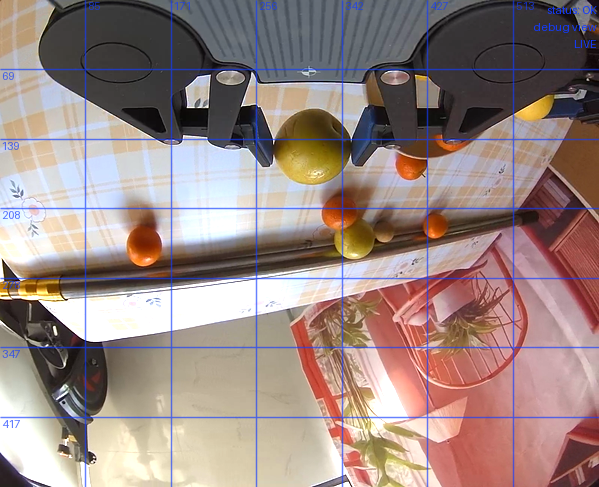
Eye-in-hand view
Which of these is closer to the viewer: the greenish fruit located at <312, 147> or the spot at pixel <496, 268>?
It's the greenish fruit located at <312, 147>.
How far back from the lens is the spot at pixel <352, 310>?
That's 1.05 m.
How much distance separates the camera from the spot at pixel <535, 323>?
0.56 m from the camera.
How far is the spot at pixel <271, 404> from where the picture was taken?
Estimated at 1.09 m.
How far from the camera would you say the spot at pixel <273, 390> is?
Somewhere near 1.14 m.
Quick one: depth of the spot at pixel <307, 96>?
Looks like 0.20 m.
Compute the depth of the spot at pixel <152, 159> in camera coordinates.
Close to 0.19 m.
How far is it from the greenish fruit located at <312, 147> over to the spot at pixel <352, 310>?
1.00 m
